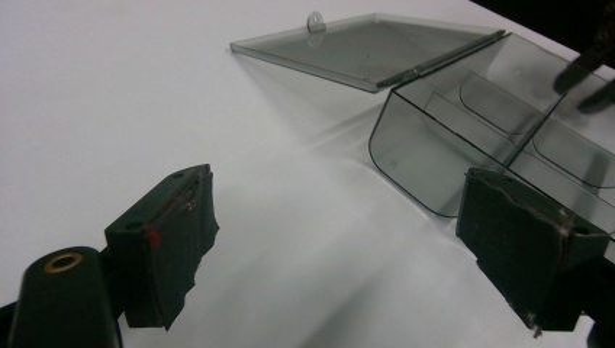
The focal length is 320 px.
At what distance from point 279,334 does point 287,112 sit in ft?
0.41

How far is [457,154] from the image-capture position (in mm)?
137

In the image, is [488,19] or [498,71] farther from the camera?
[488,19]

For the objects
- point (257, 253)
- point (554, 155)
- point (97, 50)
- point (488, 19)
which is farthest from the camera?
point (488, 19)

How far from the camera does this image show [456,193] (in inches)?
5.81

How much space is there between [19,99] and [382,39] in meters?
0.27

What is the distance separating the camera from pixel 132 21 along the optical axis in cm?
22.4

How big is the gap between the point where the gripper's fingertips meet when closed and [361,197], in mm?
47

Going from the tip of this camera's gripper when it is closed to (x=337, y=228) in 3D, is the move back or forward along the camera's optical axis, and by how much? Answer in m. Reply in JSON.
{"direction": "forward", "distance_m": 0.029}

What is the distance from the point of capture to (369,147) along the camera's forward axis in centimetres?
17.1

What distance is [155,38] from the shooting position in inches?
8.46

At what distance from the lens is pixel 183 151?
0.501ft

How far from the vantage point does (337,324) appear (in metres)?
0.11

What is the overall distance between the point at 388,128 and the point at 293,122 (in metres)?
0.06

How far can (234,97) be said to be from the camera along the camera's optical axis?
189 mm

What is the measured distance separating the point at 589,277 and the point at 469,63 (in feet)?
0.61

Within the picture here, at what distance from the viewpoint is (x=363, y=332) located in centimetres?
11.4

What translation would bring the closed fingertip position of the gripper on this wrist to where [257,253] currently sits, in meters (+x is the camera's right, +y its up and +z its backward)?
(-0.030, -0.024, -0.012)

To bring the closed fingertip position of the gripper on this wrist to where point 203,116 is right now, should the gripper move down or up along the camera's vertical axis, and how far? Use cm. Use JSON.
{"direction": "up", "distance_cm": 3.9}

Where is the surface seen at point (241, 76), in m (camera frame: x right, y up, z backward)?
(-0.043, 0.065, -0.206)

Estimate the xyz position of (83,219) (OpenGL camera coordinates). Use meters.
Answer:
(-0.086, -0.017, -0.120)

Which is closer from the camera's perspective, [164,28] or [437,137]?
[437,137]

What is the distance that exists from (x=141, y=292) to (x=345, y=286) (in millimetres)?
81

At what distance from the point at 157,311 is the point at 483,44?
0.24 metres

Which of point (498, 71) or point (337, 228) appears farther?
point (498, 71)

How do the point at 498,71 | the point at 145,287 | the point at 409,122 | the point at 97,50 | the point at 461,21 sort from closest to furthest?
the point at 145,287, the point at 409,122, the point at 97,50, the point at 498,71, the point at 461,21

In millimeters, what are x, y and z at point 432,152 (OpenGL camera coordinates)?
(58, 10, -145)
